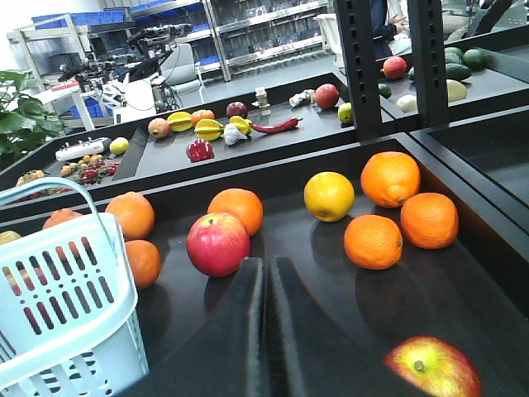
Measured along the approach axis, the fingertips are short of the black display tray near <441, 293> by 30 cm.
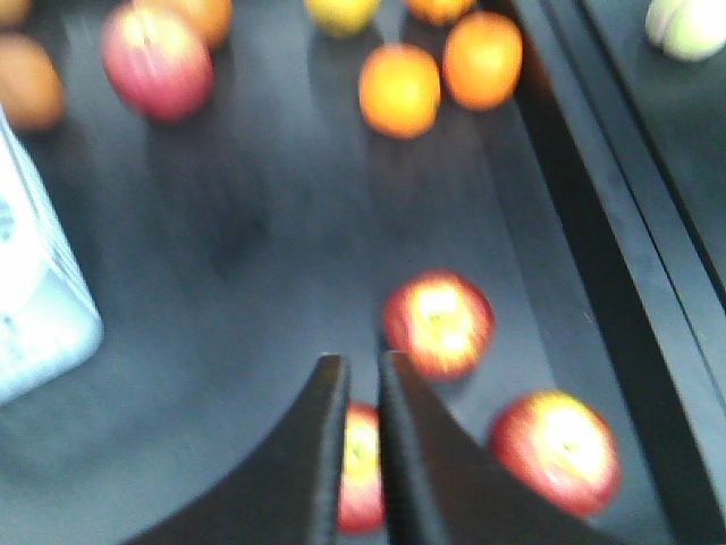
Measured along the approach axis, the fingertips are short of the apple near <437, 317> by 23 cm.
